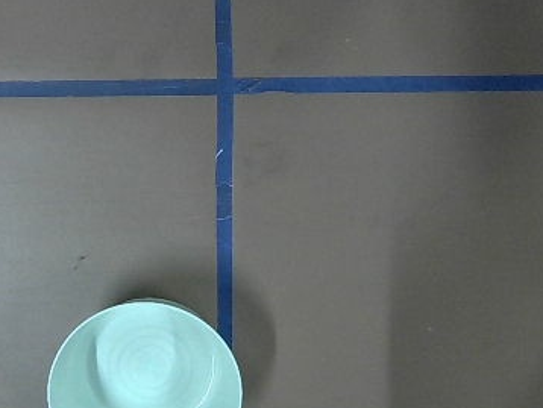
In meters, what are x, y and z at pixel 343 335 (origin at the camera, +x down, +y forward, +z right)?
(0.089, 0.477, 0.048)

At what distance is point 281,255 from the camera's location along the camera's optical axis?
0.46 meters

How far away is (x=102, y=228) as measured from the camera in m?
0.45

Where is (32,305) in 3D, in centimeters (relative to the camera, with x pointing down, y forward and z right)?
(6.7, 45.5, -15.8)

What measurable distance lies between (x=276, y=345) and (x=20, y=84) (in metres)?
0.24

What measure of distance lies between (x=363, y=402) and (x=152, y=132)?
23.2cm

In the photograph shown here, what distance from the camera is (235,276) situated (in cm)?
46.4

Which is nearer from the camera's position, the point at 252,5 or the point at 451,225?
the point at 252,5

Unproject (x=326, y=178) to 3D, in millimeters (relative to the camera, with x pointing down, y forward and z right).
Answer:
(-17, 458, 35)

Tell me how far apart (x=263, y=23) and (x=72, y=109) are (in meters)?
0.13

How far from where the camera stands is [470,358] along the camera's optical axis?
488 mm

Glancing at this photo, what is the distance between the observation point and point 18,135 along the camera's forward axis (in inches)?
17.15

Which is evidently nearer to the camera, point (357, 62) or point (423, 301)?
point (357, 62)

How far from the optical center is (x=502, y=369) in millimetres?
492

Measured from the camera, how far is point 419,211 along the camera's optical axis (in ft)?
1.53

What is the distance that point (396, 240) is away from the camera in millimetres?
469

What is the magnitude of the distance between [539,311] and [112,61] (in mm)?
324

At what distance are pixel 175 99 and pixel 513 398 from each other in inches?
12.04

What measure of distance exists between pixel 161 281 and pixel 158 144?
3.54 inches

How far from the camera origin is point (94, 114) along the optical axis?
438 millimetres

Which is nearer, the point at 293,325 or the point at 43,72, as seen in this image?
the point at 43,72
